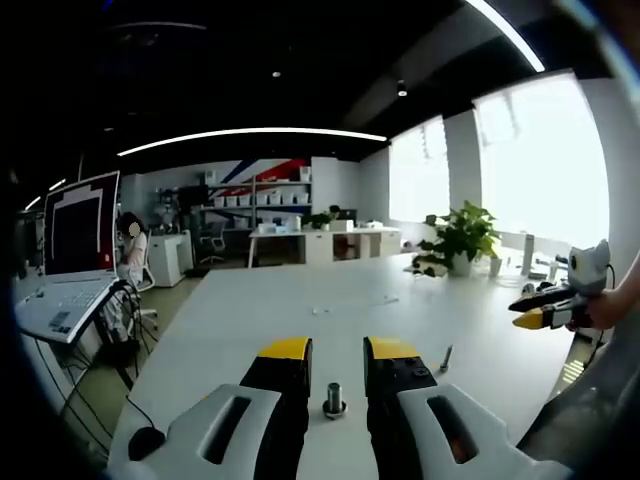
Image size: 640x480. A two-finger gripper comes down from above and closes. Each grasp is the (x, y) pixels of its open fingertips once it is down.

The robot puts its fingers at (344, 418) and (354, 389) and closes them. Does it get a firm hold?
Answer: No

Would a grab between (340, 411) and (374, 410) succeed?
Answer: No

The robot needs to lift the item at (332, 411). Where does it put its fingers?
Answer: [[313, 400], [355, 398]]

